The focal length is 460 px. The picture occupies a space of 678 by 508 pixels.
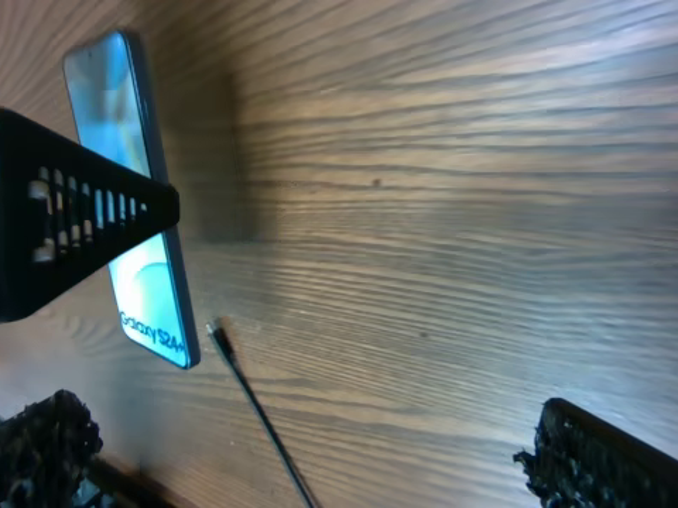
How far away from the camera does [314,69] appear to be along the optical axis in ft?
0.697

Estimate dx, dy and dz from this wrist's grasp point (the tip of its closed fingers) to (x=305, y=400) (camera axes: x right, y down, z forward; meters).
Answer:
(-0.016, 0.059, 0.197)

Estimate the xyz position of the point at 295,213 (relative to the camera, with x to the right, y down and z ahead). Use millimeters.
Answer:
(-23, -22, 246)

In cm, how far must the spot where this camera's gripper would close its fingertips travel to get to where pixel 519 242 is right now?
12.6

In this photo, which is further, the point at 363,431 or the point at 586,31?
the point at 363,431

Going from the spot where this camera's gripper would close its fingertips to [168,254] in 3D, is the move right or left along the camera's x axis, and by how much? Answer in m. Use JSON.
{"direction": "left", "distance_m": 0.072}

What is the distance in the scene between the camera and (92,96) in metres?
0.216

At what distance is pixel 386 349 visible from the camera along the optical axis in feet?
0.794

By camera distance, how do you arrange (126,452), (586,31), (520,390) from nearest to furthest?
1. (586,31)
2. (520,390)
3. (126,452)

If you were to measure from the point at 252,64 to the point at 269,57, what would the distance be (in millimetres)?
13

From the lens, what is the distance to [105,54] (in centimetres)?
19.9

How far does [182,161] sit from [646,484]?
27.6 centimetres

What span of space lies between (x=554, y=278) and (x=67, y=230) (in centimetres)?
18.1

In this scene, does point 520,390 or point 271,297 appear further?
point 271,297

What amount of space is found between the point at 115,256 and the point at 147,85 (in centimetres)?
7.7

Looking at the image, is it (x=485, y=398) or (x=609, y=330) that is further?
(x=485, y=398)

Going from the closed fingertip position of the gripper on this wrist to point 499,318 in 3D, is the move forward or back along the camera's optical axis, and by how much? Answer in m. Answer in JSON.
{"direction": "forward", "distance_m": 0.107}

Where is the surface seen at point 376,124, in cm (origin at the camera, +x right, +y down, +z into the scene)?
(1.6, -5.7, 20.4)

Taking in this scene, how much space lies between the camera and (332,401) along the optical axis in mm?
278

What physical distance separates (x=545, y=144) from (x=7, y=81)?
0.437m

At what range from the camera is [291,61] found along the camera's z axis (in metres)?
0.218

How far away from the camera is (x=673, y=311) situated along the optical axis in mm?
165

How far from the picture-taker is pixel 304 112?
22.3 cm

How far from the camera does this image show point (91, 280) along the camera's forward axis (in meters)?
0.410

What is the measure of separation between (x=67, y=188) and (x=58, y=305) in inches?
15.46

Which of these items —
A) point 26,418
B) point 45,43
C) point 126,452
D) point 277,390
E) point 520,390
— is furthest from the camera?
point 126,452

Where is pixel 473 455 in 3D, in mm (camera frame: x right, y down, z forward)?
(67, 101, 232)
